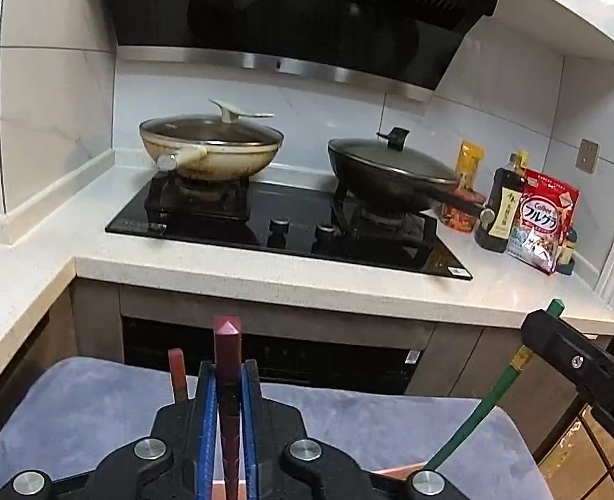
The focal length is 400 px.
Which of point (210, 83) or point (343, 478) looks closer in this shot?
point (343, 478)

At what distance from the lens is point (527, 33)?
1.035m

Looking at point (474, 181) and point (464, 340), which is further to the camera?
point (474, 181)

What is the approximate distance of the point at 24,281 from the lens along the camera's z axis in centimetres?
48.2

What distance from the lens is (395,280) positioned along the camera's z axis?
73.7cm

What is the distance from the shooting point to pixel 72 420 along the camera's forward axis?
0.363 metres

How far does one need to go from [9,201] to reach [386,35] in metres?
0.931

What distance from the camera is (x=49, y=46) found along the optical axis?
1.909 feet

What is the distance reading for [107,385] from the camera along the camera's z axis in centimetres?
42.8

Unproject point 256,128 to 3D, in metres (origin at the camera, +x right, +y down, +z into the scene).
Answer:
(-0.106, -0.270, 0.846)

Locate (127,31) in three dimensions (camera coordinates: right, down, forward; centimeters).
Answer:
(-44.1, -58.7, 85.5)

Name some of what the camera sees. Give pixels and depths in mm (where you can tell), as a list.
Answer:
- grey cloth (472,444): 473 mm
- stove (292,231): 833 mm
- pans (211,150): 722 mm
- dark red chopstick (227,360)

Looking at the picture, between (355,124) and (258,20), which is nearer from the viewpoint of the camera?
(258,20)

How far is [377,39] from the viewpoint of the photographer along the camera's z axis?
91.1 centimetres

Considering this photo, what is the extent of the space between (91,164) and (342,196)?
659mm

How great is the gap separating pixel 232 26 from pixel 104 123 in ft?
1.478

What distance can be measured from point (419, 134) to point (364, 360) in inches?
28.93

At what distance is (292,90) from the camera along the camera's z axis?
3.504 ft
